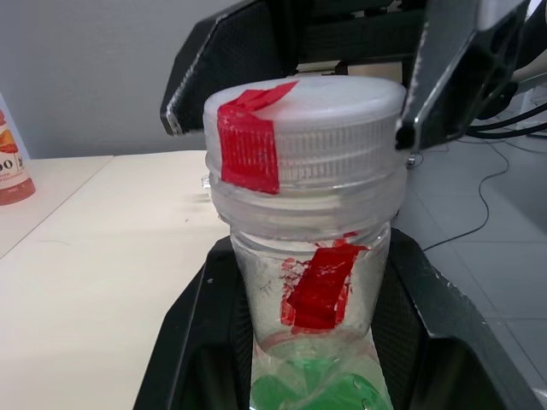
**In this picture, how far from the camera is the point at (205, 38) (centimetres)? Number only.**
7.3

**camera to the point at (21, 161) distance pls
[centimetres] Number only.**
49.0

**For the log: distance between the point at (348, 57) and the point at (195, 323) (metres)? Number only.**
0.091

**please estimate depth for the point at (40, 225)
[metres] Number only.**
0.425

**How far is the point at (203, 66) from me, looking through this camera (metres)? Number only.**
0.072

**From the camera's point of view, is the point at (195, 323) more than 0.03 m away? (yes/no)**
Yes

